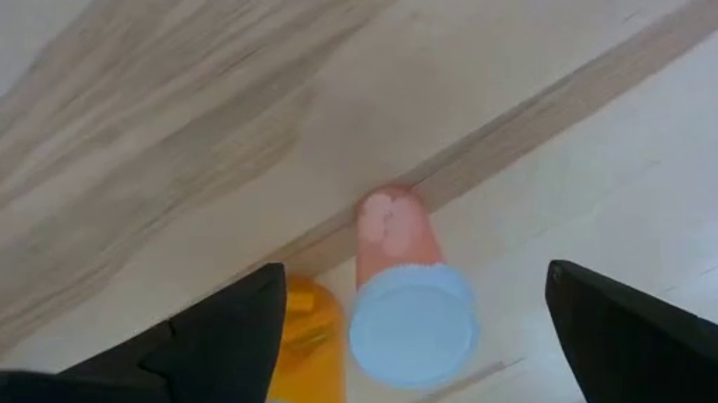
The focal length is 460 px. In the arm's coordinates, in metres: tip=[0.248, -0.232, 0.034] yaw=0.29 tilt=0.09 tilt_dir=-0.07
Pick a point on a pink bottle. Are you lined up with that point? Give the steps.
Pink bottle: at (399, 296)
Going straight down, the gripper lands at: (417, 283)
Error right in the picture ≈ -0.006 m
Error up in the picture ≈ 0.007 m (as if seen from straight overhead; perspective puts the point's pixel below the landing spot)
Picture right, in the arm's axes = (cos(yaw), sin(yaw)) = (cos(0.29), sin(0.29)) = (0.958, 0.286)
Picture up, in the arm's axes = (-sin(yaw), cos(yaw)) = (-0.286, 0.958)
Move = error right · picture right + error up · picture up = -0.006 · (0.958, 0.286) + 0.007 · (-0.286, 0.958) = (-0.008, 0.005) m
Goal = tip + move = (0.248, -0.232) + (-0.008, 0.005) = (0.240, -0.227) m
Distance to move = √((-0.008)² + 0.005²) = 0.009 m
Lined up (within 0.02 m)? 0.009 < 0.02, so yes
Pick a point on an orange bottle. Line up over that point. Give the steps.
Orange bottle: at (308, 354)
Going straight down, the gripper lands at: (417, 283)
Error right in the picture ≈ -0.028 m
Error up in the picture ≈ -0.032 m
Picture right, in the arm's axes = (cos(yaw), sin(yaw)) = (cos(0.29), sin(0.29)) = (0.958, 0.286)
Picture up, in the arm's axes = (-sin(yaw), cos(yaw)) = (-0.286, 0.958)
Move = error right · picture right + error up · picture up = -0.028 · (0.958, 0.286) + (-0.032) · (-0.286, 0.958) = (-0.018, -0.039) m
Goal = tip + move = (0.248, -0.232) + (-0.018, -0.039) = (0.230, -0.271) m
Distance to move = √((-0.018)² + (-0.039)²) = 0.043 m
Lined up to begin with (within 0.02 m)? 0.043 ≥ 0.02, so no
